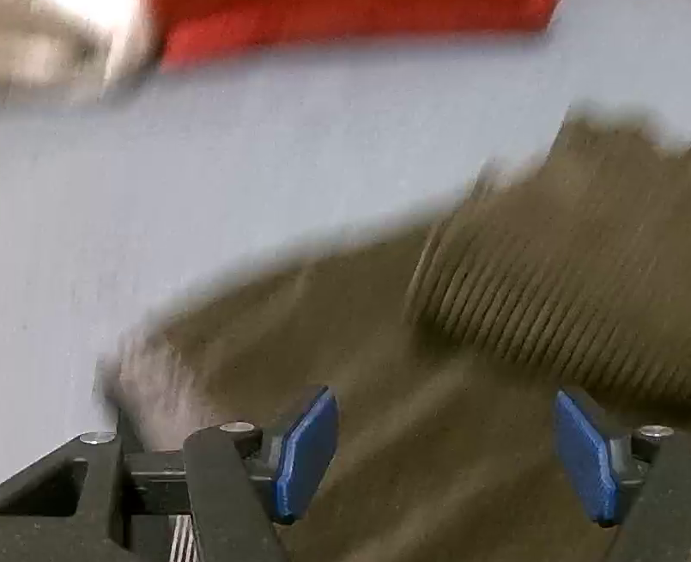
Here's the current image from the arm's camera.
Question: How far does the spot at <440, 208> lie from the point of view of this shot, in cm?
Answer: 55.1

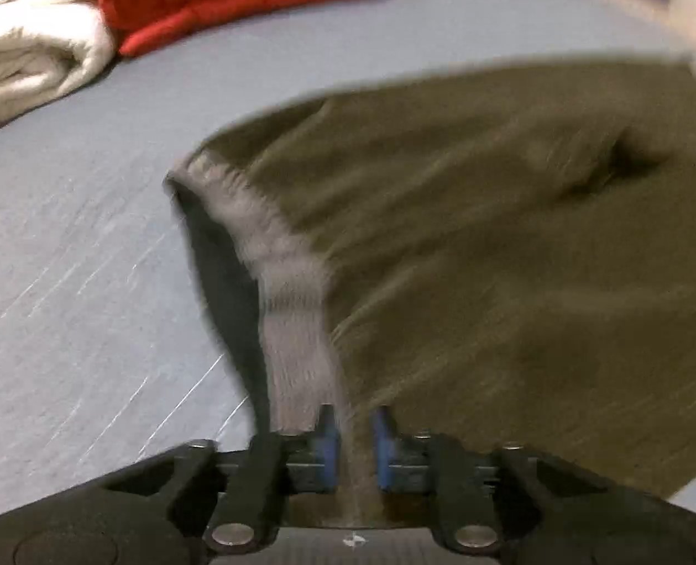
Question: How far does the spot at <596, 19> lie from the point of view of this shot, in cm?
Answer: 68.9

